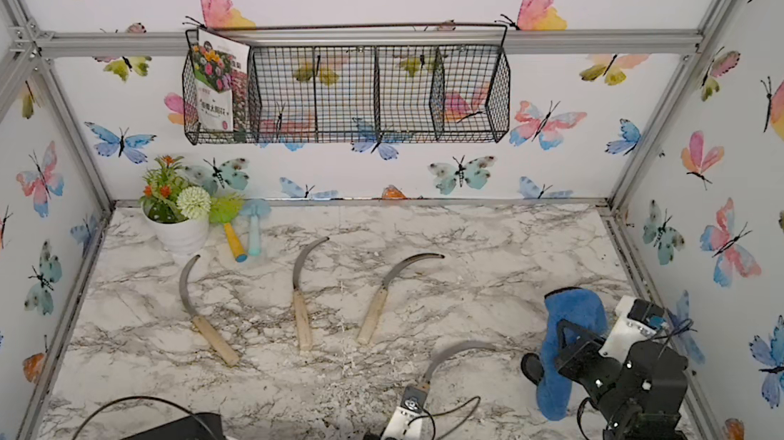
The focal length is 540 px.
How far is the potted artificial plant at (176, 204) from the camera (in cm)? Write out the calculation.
Edges: (155, 161), (197, 248)
True size ≈ 19.2 cm
Apparent size = √((197 − 155)² + (248 − 161)²) = 97 px
Depth = focal length × true size / apparent size = 540 × 19.2 / 97 = 106.9 cm
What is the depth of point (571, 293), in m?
0.82
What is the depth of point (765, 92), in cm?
83.5
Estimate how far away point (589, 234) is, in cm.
117.7
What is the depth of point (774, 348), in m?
0.83
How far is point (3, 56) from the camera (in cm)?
90.9
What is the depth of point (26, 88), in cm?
98.4
